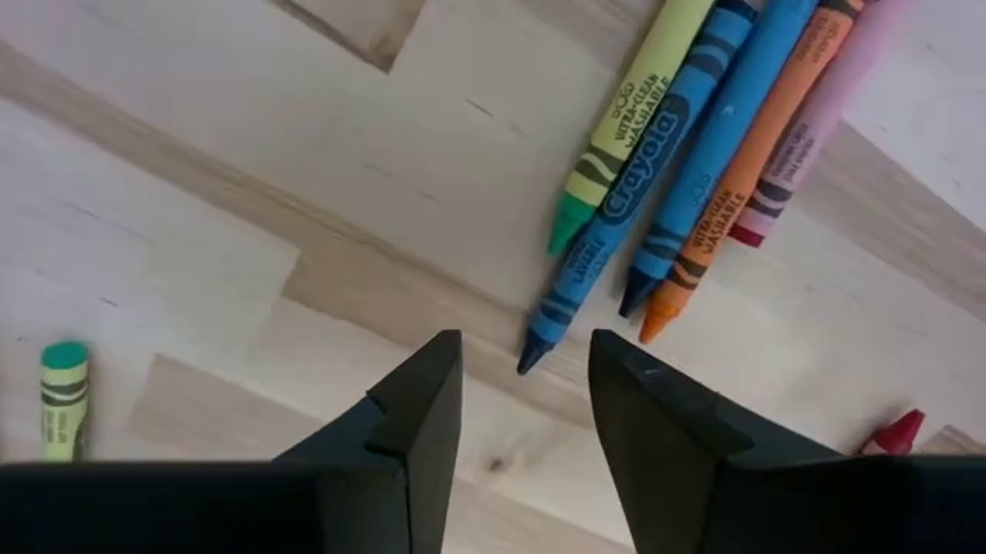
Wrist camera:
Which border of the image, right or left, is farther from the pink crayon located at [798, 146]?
left
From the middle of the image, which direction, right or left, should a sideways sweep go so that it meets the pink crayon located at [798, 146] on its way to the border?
right
